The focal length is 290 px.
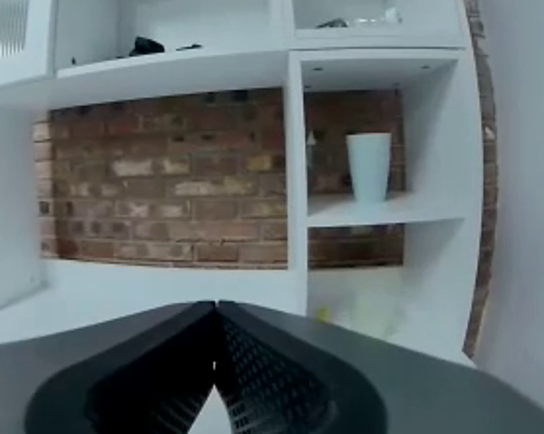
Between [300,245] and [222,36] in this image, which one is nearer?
[300,245]

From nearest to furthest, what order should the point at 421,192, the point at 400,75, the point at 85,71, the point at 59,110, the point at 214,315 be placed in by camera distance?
the point at 214,315 → the point at 85,71 → the point at 400,75 → the point at 421,192 → the point at 59,110

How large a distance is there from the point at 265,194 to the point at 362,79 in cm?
36.2

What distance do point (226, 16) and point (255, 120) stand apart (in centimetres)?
26.5

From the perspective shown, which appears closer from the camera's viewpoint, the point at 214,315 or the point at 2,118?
the point at 214,315

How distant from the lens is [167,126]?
2.321ft

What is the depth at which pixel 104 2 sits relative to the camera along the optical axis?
1.645 ft

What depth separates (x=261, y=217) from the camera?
762mm

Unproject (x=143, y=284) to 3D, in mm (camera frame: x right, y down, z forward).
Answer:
(-318, 180, 710)

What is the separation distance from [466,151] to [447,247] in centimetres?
17.2

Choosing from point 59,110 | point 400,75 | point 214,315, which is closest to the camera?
point 214,315

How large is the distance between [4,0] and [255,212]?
756 mm

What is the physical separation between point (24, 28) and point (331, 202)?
2.199 ft

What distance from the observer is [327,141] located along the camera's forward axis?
2.387ft

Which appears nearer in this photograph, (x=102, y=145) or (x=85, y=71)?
(x=85, y=71)

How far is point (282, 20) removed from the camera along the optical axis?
377 mm

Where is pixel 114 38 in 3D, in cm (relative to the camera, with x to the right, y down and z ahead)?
(-37.8, -43.1, 56.8)

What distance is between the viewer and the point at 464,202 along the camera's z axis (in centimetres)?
44.3

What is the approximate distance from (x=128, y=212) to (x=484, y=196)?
993 millimetres

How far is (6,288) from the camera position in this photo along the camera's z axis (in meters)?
0.566

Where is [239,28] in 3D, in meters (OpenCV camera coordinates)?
(-0.065, -0.437, 0.596)

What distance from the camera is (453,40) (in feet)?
1.266

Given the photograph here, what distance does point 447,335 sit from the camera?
502 mm
